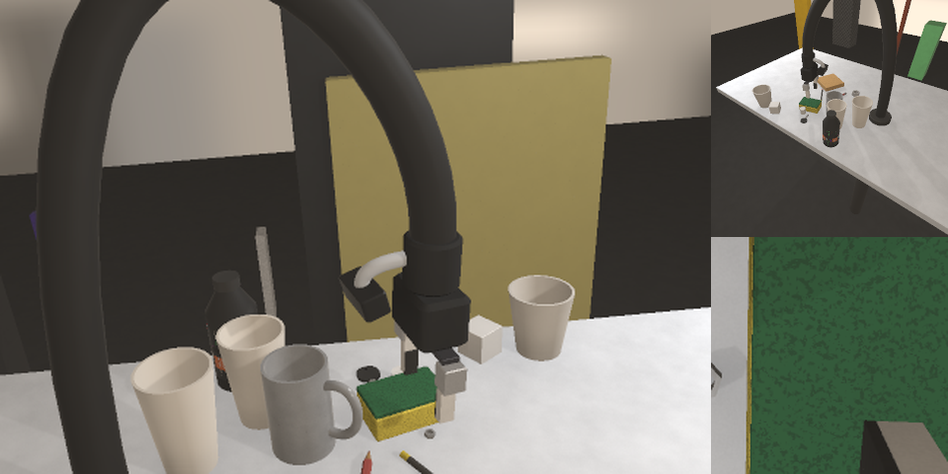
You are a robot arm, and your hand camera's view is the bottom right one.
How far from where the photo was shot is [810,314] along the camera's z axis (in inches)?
5.23

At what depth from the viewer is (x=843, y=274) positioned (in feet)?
0.432

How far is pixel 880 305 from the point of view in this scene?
135 millimetres

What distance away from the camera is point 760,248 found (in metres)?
0.127

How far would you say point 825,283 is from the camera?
0.131m

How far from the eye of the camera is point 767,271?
12.8 cm

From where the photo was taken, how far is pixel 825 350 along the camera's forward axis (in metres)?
0.136

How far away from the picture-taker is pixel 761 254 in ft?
0.417
